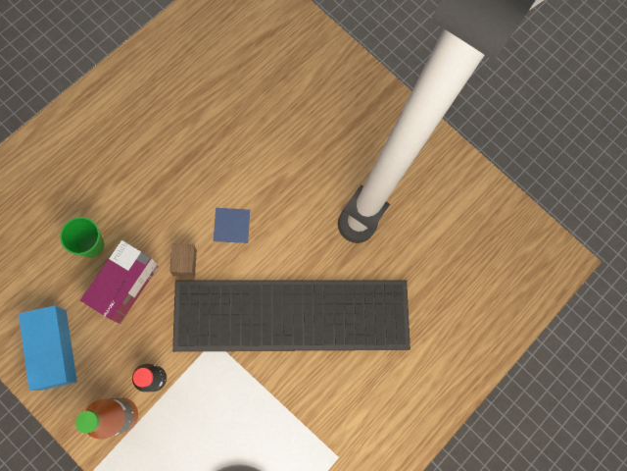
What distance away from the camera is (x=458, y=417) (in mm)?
1154

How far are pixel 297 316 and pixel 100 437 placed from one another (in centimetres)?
39.1

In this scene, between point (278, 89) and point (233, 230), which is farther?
point (278, 89)

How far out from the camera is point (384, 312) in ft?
3.853

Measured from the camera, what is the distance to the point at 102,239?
1143mm

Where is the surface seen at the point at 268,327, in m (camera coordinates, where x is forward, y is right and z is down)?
(1.147, -0.082, 0.167)

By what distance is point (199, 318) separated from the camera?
114.3cm

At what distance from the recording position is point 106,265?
1086 millimetres

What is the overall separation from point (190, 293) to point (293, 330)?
201mm

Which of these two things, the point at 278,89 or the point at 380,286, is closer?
the point at 380,286

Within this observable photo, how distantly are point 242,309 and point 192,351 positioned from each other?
0.385ft

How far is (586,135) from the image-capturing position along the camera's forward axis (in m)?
2.197

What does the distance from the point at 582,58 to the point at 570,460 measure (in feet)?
4.503

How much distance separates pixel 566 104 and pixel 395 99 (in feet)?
3.889

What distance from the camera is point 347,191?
1239 millimetres

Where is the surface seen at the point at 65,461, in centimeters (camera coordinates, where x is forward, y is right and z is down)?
(181.0, -72.1, 65.5)

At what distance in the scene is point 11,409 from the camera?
1831 mm

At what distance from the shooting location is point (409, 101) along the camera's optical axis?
0.681 metres

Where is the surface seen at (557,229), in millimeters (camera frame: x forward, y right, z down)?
(1257, 485, -13)

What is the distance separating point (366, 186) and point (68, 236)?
54.8 cm
